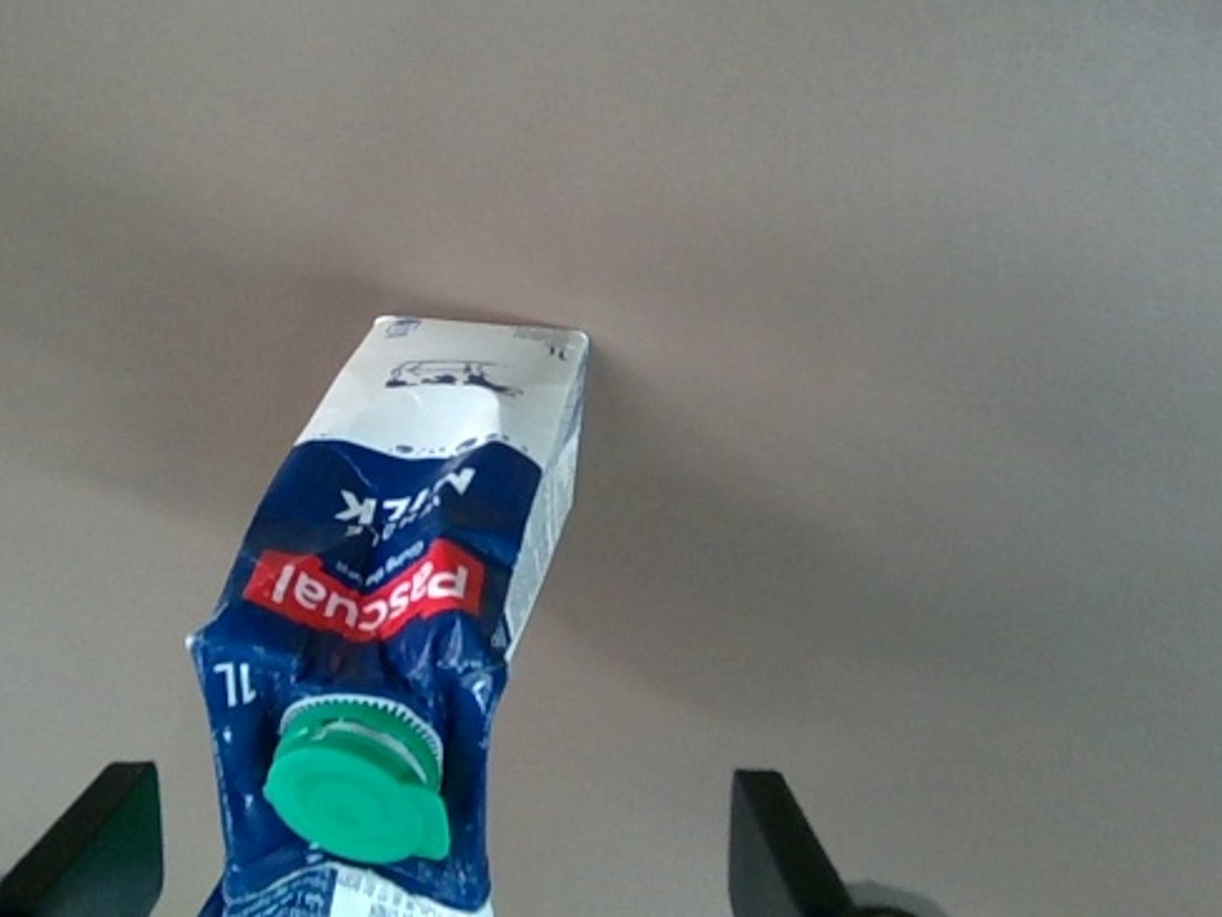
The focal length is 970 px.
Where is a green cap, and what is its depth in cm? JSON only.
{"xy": [361, 785], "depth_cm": 16.7}
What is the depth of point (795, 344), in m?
0.328
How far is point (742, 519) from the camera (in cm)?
35.8
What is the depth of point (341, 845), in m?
0.177
